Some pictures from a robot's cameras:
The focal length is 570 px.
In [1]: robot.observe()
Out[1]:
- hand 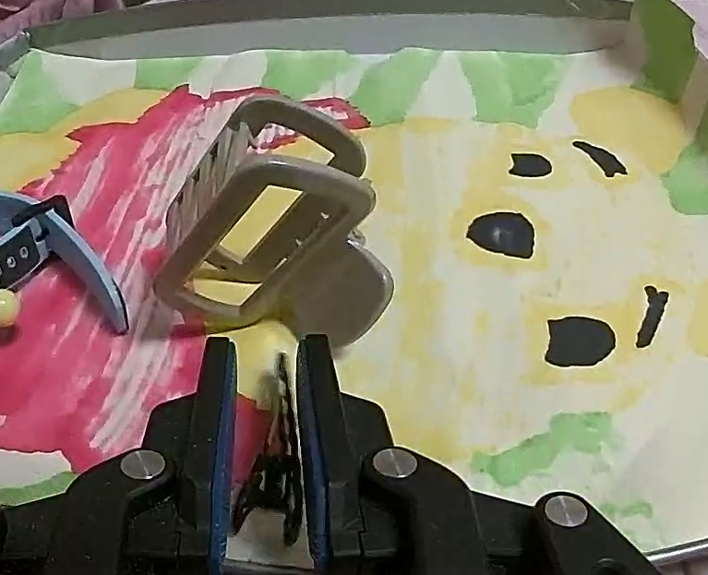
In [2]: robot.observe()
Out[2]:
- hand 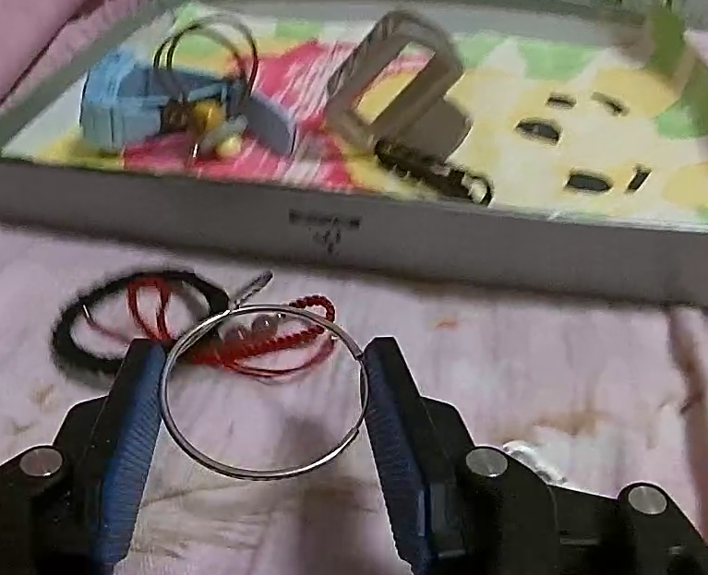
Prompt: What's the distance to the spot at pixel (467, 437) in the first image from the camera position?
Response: That's 133 mm.

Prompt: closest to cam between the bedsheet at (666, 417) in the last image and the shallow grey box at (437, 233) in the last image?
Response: That would be the bedsheet.

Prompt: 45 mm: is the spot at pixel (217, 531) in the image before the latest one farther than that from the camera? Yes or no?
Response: Yes

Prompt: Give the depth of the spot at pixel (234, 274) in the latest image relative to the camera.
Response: About 189 mm from the camera.

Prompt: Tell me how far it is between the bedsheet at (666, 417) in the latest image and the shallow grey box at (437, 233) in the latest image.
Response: Estimated: 92 mm.

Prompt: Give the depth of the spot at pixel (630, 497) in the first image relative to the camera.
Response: Close to 117 mm.

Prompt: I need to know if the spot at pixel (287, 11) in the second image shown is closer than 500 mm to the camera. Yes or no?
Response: Yes

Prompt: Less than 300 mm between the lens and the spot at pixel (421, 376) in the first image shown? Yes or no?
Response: Yes

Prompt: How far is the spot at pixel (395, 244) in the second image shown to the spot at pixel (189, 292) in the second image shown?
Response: I'd say 68 mm.

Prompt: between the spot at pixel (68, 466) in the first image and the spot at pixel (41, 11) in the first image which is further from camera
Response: My answer is the spot at pixel (41, 11) in the first image.

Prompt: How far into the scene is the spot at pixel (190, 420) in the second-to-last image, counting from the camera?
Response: I'd say 93 mm.

